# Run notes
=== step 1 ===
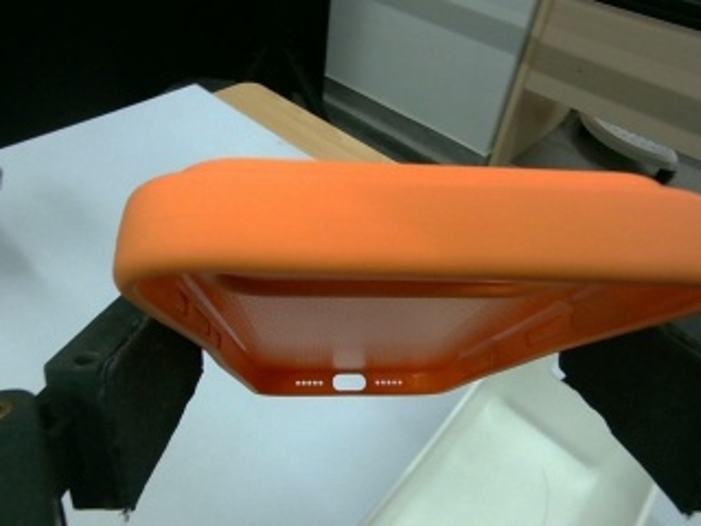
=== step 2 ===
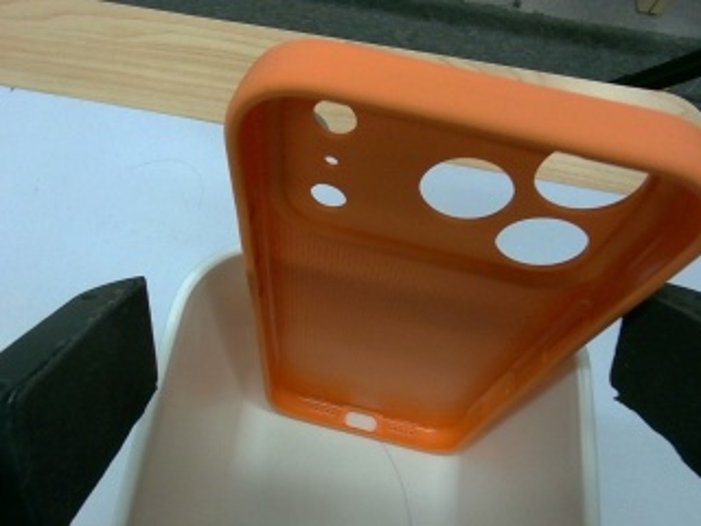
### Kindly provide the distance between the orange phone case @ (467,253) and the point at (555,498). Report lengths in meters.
0.069 m

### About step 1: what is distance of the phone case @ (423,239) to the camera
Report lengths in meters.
0.046 m

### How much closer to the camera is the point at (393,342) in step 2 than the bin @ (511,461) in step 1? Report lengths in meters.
0.194 m

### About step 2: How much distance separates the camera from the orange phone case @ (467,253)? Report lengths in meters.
0.084 m

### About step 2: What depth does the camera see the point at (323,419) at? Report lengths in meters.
0.182 m

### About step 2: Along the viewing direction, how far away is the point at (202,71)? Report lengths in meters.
0.290 m

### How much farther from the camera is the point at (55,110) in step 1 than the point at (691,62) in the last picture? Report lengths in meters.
0.164 m

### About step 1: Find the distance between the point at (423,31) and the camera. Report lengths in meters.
1.529 m

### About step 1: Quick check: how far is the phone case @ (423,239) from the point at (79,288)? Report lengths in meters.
0.437 m

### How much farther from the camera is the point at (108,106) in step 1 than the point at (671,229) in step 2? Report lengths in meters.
1.139 m

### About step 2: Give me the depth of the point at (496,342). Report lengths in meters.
0.123 m

